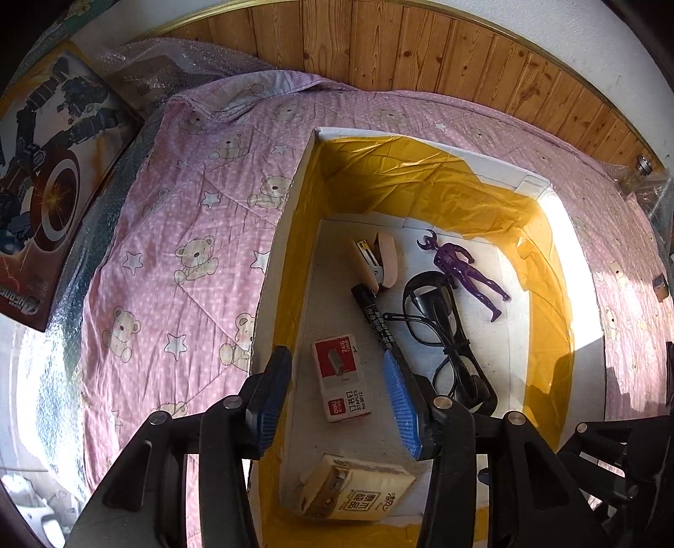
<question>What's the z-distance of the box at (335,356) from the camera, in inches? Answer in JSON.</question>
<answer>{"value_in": 8.3}</answer>
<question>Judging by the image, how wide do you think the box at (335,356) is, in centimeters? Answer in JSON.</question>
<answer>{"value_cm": 3.7}</answer>
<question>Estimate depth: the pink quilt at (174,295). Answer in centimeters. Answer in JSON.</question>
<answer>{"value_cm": 24.4}</answer>
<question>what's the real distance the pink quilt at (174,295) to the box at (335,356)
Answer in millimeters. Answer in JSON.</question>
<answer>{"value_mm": 187}</answer>
